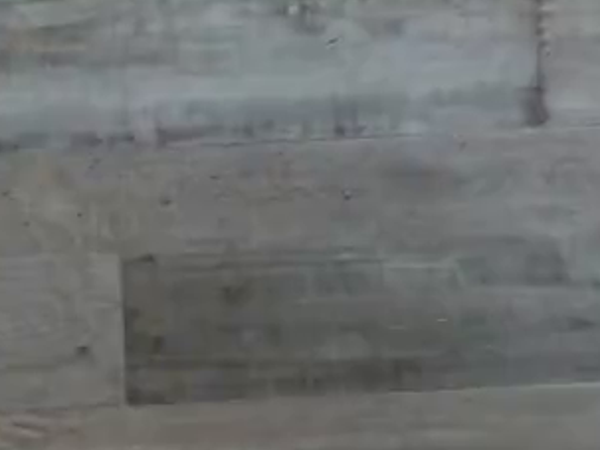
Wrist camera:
Find the distance between the spot at pixel [511, 349] and the camera. Use cm. A rough figure will do. Write numbers in words.
Sixty-five centimetres.
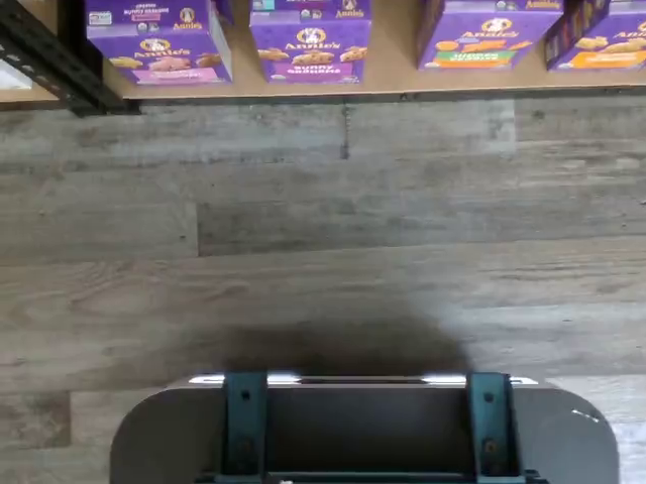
Find the distance between the spot at pixel [335, 165] and the camera. Use cm. A rough figure will do. Write numbers in words.
Ninety-five centimetres.
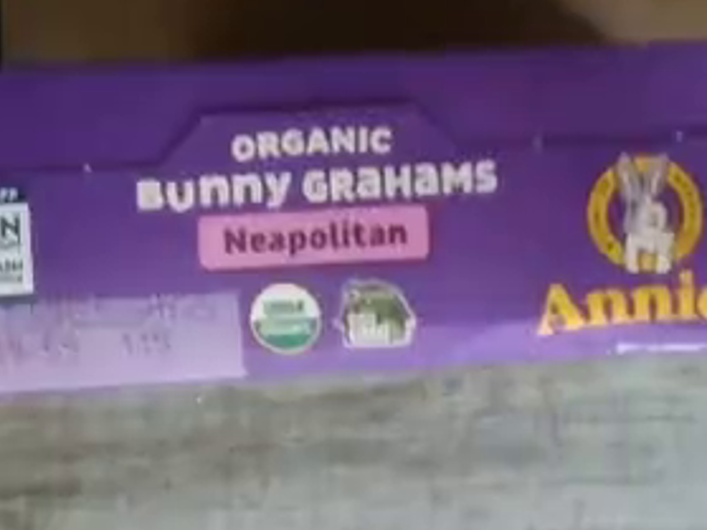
Find the distance between the spot at pixel [515, 247] and the camera. Use cm. A rough figure will do. Write numbers in words.
Twenty-one centimetres.
